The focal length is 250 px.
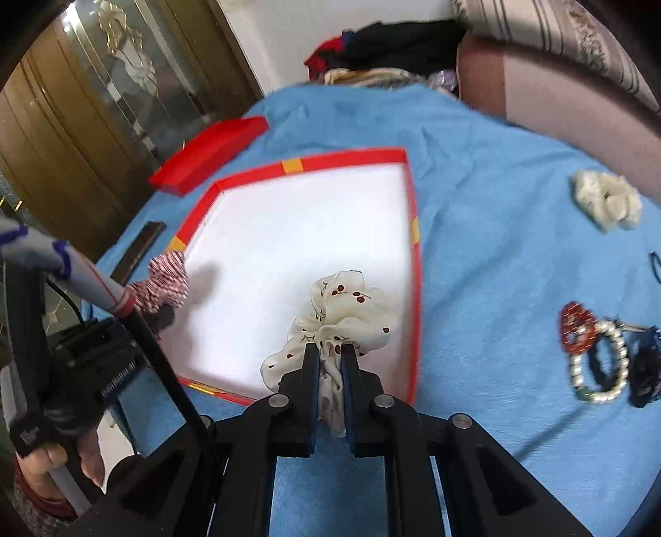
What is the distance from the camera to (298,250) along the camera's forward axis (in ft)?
0.74

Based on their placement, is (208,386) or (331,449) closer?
(331,449)

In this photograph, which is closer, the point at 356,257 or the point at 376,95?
the point at 356,257

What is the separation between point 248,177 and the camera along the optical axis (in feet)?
1.01

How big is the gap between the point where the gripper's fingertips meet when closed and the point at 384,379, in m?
0.05

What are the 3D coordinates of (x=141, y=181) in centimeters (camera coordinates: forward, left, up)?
(66.5, 65.7, 36.4)

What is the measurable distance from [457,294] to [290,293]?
12.9 cm

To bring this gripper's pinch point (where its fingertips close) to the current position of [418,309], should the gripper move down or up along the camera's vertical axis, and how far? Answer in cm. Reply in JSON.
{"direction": "up", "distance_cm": 2.1}

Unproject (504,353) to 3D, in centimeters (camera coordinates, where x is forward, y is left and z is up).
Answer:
(13.5, -11.9, -4.7)

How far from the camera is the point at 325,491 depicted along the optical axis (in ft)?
0.39

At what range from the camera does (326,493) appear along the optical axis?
0.383 ft

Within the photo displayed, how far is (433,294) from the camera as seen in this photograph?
0.17m

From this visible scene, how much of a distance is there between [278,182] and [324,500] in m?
0.33

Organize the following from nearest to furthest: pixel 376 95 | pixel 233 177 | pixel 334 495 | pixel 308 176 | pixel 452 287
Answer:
pixel 334 495 < pixel 452 287 < pixel 308 176 < pixel 233 177 < pixel 376 95

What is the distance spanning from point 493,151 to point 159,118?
987 millimetres

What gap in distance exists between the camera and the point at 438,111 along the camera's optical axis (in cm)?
33.4

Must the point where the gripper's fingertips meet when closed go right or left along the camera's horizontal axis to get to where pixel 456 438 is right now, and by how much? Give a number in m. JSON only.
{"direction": "right", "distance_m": 0.036}

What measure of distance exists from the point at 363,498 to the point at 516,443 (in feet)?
0.33

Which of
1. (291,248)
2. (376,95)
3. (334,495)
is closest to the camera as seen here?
(334,495)

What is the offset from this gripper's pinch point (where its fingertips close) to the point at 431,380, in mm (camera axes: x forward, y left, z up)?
(14, -65, -25)

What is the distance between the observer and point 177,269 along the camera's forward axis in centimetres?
18.9

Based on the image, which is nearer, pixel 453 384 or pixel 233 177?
pixel 453 384

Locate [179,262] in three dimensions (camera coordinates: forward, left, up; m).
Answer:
(0.192, 0.127, 0.018)

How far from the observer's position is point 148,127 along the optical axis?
0.59m

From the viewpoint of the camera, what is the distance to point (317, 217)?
0.24 meters

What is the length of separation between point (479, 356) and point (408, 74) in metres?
0.55

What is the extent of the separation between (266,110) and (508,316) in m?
0.61
